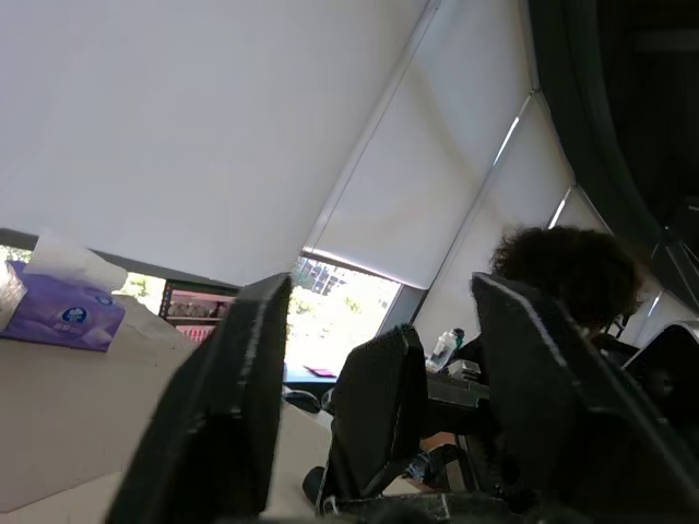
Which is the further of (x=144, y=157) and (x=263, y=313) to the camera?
(x=144, y=157)

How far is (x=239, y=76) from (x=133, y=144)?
0.276m

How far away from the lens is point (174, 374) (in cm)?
6.9

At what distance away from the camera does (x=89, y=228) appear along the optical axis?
0.783 meters

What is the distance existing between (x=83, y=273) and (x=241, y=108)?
1.886 ft

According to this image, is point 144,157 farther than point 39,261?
Yes

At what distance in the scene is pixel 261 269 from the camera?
1224 mm

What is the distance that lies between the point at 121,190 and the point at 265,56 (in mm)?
433

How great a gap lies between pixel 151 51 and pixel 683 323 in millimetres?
884

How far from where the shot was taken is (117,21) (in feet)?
2.327

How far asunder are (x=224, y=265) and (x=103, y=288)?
56.3 cm

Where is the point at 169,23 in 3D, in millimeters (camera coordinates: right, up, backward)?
(-329, 430, -777)

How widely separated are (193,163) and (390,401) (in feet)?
3.027

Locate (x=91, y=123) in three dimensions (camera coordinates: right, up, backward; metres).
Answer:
(-0.447, 0.233, -0.733)

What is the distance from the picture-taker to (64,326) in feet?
1.611

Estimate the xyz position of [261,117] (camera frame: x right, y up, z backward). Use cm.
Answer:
(-21.0, 33.6, -101.8)

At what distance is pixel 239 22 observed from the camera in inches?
34.73

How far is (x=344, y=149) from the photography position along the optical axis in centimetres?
130.7

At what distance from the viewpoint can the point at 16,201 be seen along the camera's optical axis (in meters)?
0.656

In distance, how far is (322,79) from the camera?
1122 millimetres

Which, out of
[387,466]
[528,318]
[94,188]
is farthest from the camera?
[94,188]

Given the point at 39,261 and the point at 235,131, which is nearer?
the point at 39,261

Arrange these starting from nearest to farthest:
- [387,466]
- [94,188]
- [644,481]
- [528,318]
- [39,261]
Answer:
[644,481]
[528,318]
[387,466]
[39,261]
[94,188]
